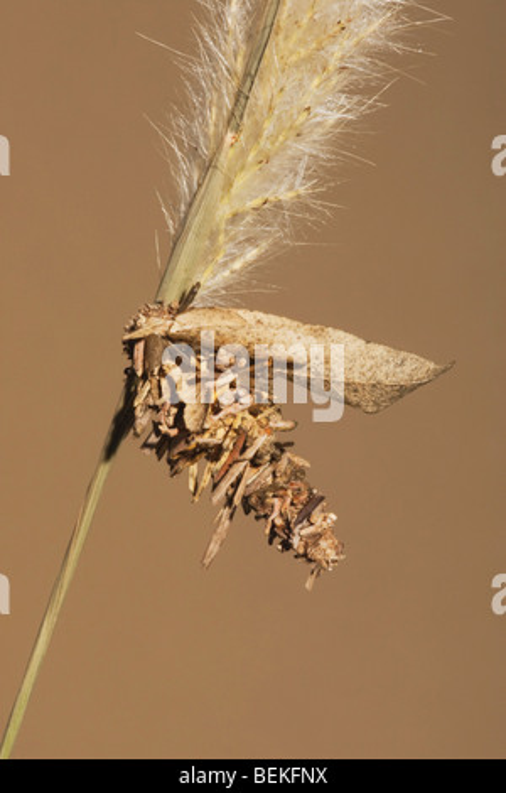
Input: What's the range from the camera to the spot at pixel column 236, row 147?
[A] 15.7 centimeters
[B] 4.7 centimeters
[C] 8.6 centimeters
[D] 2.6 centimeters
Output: A
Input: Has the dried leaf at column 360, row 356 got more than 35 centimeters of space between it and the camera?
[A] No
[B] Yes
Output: A
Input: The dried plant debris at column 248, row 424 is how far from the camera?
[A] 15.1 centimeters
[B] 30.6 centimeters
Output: A
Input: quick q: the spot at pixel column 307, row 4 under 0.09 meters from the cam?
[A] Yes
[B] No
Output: B
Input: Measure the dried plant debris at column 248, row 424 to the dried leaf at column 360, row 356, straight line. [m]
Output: 0.012 meters
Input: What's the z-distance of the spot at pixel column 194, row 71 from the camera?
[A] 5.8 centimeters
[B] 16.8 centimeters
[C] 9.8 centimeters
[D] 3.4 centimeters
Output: B
